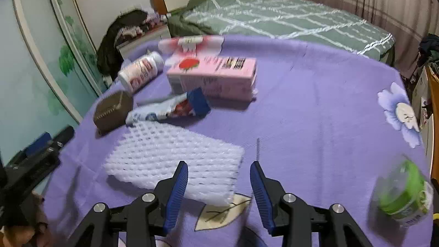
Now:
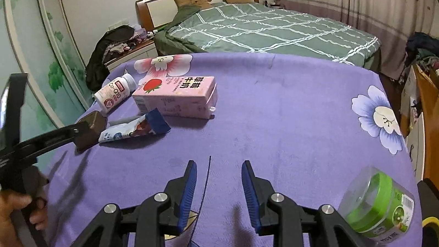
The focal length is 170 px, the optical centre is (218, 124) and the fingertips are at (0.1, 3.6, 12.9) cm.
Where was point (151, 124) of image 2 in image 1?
[192, 104]
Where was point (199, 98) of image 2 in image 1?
[245, 79]
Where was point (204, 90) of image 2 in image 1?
[250, 71]
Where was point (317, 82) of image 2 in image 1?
[346, 73]
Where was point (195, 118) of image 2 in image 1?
[236, 100]
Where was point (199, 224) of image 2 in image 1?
[252, 209]
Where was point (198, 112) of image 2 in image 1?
[242, 94]
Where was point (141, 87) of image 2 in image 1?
[175, 66]
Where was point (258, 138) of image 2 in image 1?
[301, 122]
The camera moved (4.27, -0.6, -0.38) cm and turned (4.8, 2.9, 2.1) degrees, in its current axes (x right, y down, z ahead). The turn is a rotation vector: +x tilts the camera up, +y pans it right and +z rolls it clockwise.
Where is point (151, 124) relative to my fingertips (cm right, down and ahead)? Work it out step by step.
Match in image 1: (192, 104)
Lens distortion: too large to triangulate
Depth ≈ 20.1 cm
Right of the camera ≈ -8.4 cm
Down from the camera ≈ 0.1 cm
Offset = (right, down, depth) - fingertips = (-8.4, 0.1, 20.1) - (0.1, 3.6, 12.9) = (-8.5, -3.5, 7.2) cm
If I closed now, would that point be between the fingertips? no
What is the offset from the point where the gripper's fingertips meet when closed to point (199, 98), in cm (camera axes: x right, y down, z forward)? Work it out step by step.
Match in image 1: (245, 79)
Lens distortion: small
Without the rotation = (245, 79) rotated by (-4.8, -2.9, -2.1) degrees = (234, 93)
Parallax in x = 234 - 199 = 35 px
Pixels from centre = 234 - 218 = 16 px
Depth = (focal length · move right - pixels from centre · move ahead) / parallax = (170 · 4.27 - 16 · (-0.38)) / 35 = (725.9 - (-6.08)) / 35 = 731.98 / 35 = 20.9 cm
Right of the camera = (x - centre x) · depth / focal length = (199 - 218) · 20.9 / 170 = -2.3 cm
Down from the camera = (y - centre y) · depth / focal length = (98 - 124) · 20.9 / 170 = -3.2 cm
Offset = (right, down, depth) - fingertips = (-2.3, -3.2, 20.9) - (0.1, 3.6, 12.9) = (-2.4, -6.8, 8.0) cm
If I closed now, would that point be between the fingertips? no
